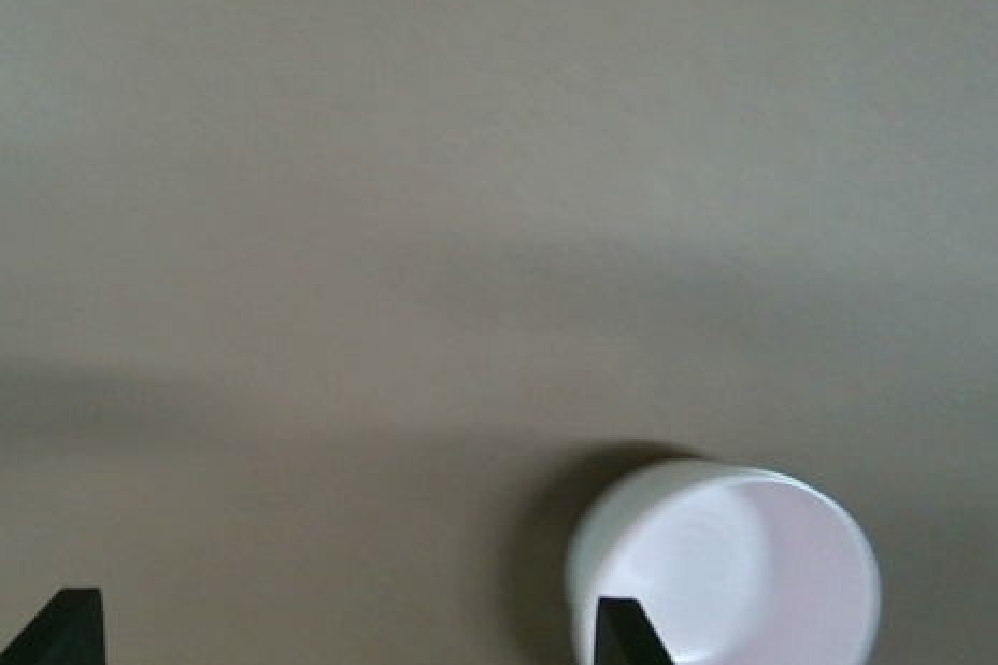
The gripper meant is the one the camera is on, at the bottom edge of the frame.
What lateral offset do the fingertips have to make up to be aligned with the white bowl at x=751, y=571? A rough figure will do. 6 inches to the right
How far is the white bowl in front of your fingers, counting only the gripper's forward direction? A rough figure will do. Around 8 inches
